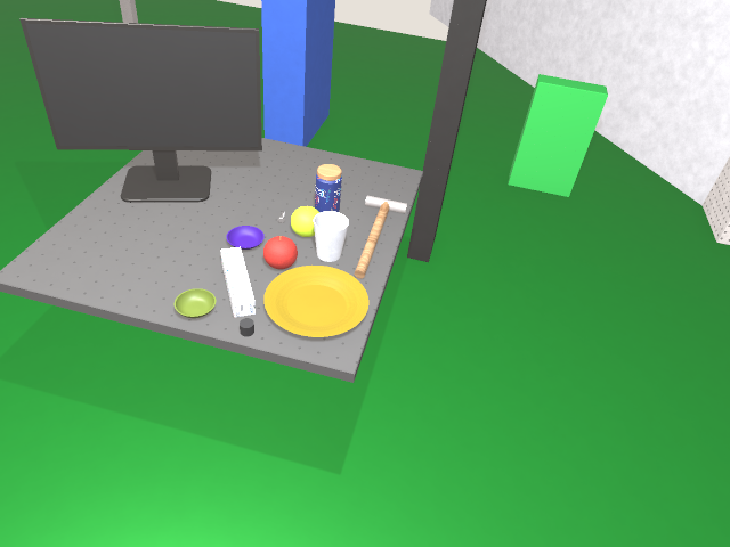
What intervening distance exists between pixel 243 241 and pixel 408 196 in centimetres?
49.3

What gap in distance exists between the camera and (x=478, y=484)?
6.104 ft

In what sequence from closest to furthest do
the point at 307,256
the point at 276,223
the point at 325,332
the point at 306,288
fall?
the point at 325,332
the point at 306,288
the point at 307,256
the point at 276,223

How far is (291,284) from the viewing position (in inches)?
49.63

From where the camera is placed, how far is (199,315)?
1147mm

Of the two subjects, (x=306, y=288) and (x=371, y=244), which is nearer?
(x=306, y=288)

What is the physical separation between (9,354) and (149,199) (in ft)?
3.568

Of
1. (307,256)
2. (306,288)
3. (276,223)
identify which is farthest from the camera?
(276,223)

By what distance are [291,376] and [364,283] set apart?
94.0 cm

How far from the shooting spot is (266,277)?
128.5cm

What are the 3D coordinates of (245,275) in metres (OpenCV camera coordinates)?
(-0.256, 0.004, 1.225)

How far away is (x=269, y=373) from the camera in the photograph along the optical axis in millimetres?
2128

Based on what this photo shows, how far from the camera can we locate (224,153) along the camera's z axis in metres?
1.683

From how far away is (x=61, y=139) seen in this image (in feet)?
4.586

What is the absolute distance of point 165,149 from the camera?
1.458m

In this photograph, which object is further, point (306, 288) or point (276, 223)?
point (276, 223)

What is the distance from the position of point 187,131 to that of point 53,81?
0.309 metres

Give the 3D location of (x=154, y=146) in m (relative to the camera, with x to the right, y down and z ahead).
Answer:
(-0.534, -0.323, 1.448)

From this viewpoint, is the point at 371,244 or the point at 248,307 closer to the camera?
the point at 248,307

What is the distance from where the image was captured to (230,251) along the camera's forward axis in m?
1.281

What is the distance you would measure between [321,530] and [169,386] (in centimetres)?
75.4

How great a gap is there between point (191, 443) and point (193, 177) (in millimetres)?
891

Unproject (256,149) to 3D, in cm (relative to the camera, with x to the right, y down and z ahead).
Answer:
(-28.6, -32.5, 149.8)
